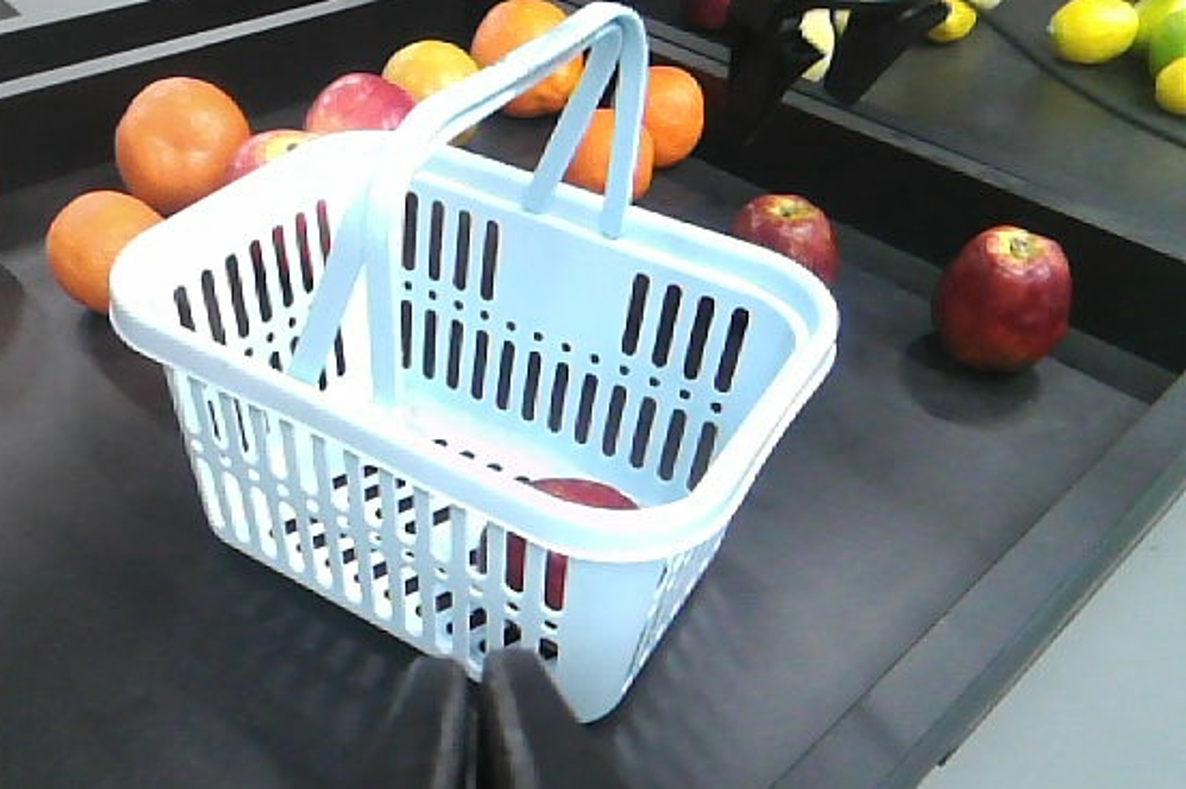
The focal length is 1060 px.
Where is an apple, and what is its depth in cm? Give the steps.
Location: (1002, 296)
Edges: (981, 370), (1027, 231)
Size in the image = √((1027 - 981)² + (370 - 231)²) = 146 px
True size ≈ 8.3 cm
Depth = focal length × true size / size in the image = 1060 × 8.3 / 146 = 60.3 cm
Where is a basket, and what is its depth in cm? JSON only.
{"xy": [421, 350], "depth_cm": 59.2}
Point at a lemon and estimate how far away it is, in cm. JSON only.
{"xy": [1092, 28], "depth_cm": 93.5}
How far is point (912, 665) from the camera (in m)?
0.386
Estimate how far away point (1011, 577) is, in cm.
42.0
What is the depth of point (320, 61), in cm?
89.5
